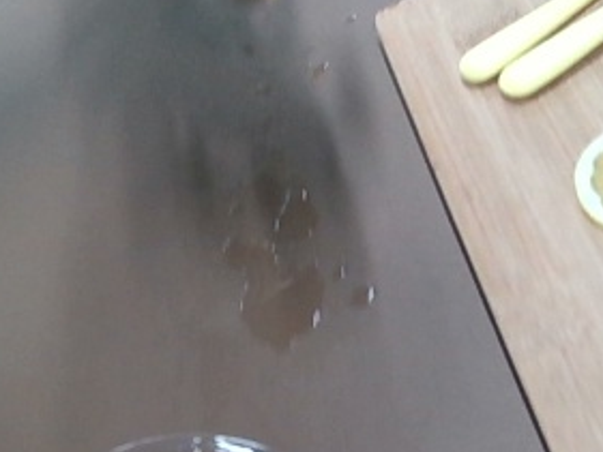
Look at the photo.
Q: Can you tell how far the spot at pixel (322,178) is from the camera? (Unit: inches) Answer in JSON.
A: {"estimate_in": 18.3}
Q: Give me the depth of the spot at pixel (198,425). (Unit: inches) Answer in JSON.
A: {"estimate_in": 16.0}
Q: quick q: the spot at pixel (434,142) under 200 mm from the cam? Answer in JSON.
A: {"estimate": false}
